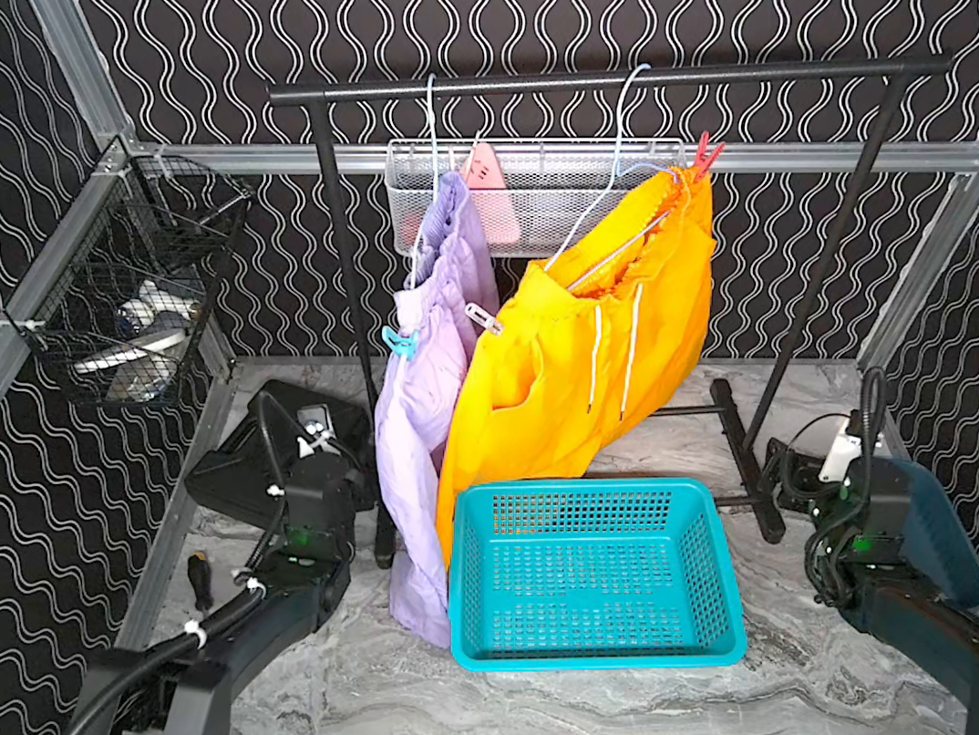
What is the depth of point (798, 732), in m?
0.837
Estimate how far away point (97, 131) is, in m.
0.902
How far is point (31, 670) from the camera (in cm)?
77.3
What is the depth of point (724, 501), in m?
1.049
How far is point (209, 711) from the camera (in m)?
0.440
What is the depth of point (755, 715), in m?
0.853
